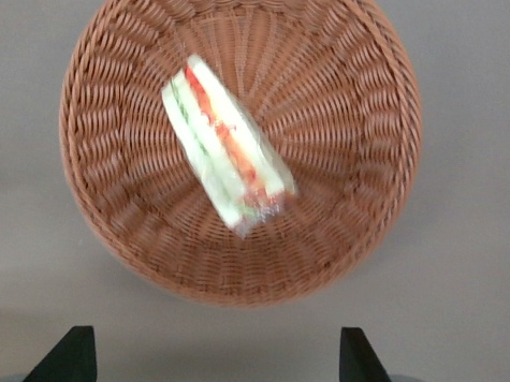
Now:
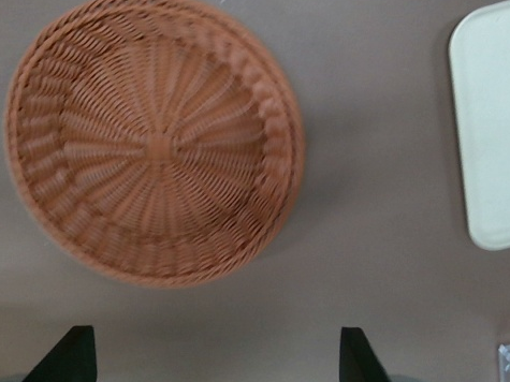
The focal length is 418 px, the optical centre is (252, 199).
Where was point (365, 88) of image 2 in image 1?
[482, 92]
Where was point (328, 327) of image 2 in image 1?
[398, 370]
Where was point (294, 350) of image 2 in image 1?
out of view
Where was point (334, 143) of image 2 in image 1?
[438, 152]
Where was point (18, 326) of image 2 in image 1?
[31, 339]
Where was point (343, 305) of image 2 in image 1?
[420, 345]
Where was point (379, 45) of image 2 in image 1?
[505, 44]
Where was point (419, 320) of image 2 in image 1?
[505, 370]
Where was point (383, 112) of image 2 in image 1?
[499, 122]
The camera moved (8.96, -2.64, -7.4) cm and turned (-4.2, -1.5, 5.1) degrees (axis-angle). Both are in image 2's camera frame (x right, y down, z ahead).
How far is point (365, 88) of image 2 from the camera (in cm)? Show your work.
In image 1: (482, 92)
Lens distortion: small
Corrected for the turn = (482, 92) rotated by (4.2, 1.5, -5.1) degrees = (490, 35)
Disparity in x = 490 - 365 = 125 px
Pixels from centre = 490 - 252 = 238 px
Depth = (focal length · move right - pixels from centre · move ahead) / disparity = (418 · 8.96 - 238 · (-7.4)) / 125 = (3745.28 - (-1761.2)) / 125 = 5506.48 / 125 = 44.1 cm
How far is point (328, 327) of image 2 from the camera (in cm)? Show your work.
In image 1: (398, 370)
Lens distortion: small
Corrected for the turn = (398, 370) rotated by (4.2, 1.5, -5.1) degrees = (420, 323)
Disparity in x = 420 - 328 = 92 px
Pixels from centre = 420 - 252 = 168 px
Depth = (focal length · move right - pixels from centre · move ahead) / disparity = (418 · 8.96 - 168 · (-7.4)) / 92 = (3745.28 - (-1243.2)) / 92 = 4988.48 / 92 = 54.2 cm
